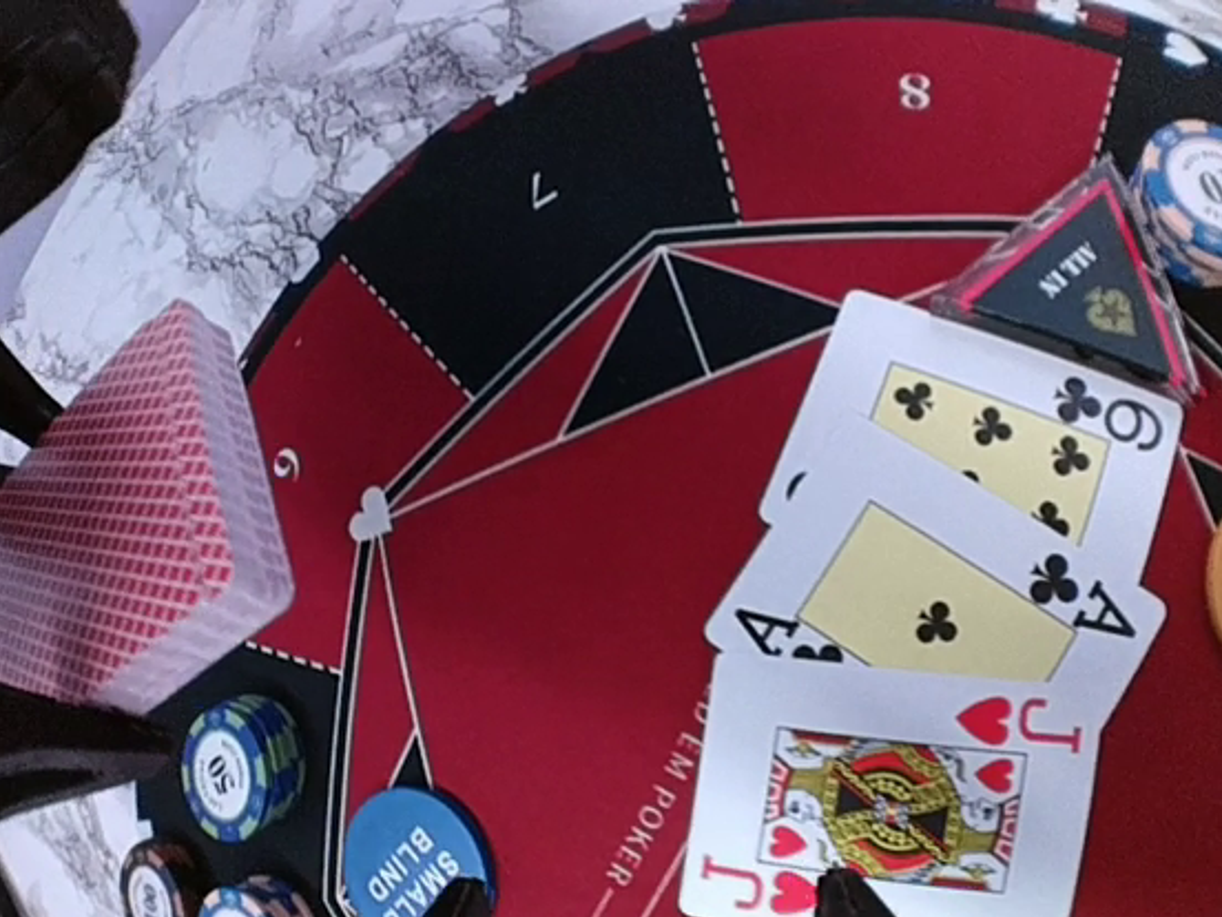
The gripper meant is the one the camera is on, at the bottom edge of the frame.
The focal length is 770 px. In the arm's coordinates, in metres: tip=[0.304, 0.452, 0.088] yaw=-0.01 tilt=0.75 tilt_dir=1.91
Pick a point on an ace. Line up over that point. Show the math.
Ace: at (930, 599)
Going straight down, the gripper lands at: (751, 832)
Offset right in the image ≈ 0.041 m
Offset up in the image ≈ 0.050 m
Image right, in the arm's axes = (cos(yaw), sin(yaw)) = (cos(-0.01), sin(-0.01)) = (1.000, -0.010)
Image up, in the arm's axes = (-sin(yaw), cos(yaw)) = (0.010, 1.000)
Move = offset right * image right + offset up * image up = 0.041 * (1.000, -0.010) + 0.050 * (0.010, 1.000) = (0.042, 0.050) m
Target = tip + move = (0.304, 0.452) + (0.042, 0.050) = (0.346, 0.502) m
Distance to move = sqrt(0.042^2 + 0.050^2) = 0.065 m
Lined up before the move (within 0.02 m)? 0.065 >= 0.02, so no
